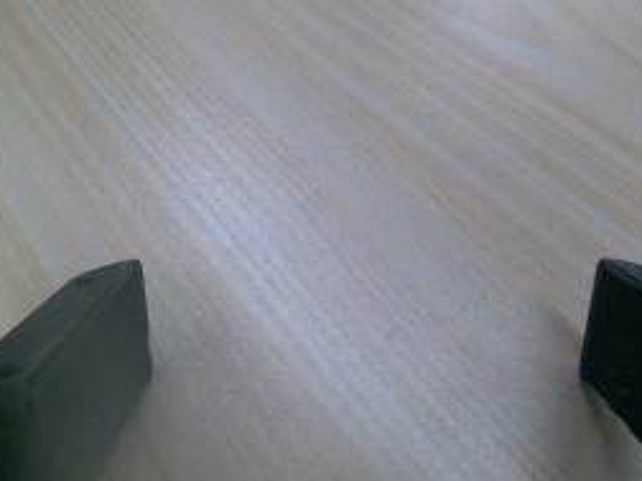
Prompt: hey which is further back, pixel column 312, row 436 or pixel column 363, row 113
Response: Pixel column 363, row 113

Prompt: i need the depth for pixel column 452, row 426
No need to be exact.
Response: 98 mm

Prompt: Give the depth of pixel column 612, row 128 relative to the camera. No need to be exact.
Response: 133 mm

